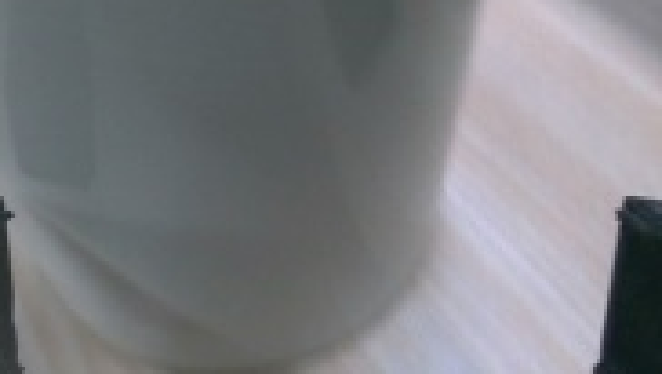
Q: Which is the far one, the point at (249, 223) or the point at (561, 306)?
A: The point at (561, 306)
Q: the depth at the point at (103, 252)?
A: Roughly 0.109 m
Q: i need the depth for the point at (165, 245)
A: Roughly 0.105 m
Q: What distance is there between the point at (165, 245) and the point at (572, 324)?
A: Roughly 0.074 m
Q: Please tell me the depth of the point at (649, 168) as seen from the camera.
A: Roughly 0.159 m
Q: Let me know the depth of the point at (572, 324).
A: Roughly 0.140 m
